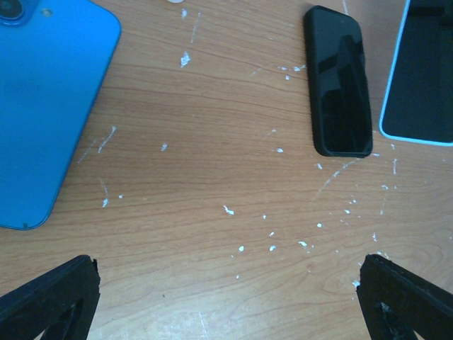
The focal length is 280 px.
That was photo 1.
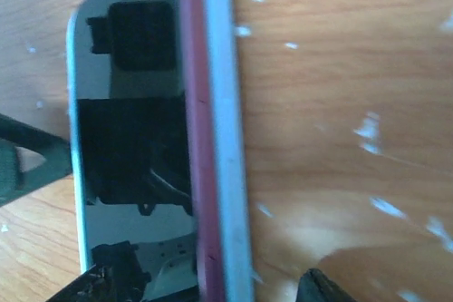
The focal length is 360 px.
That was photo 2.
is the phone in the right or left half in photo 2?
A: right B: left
B
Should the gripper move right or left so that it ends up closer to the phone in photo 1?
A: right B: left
A
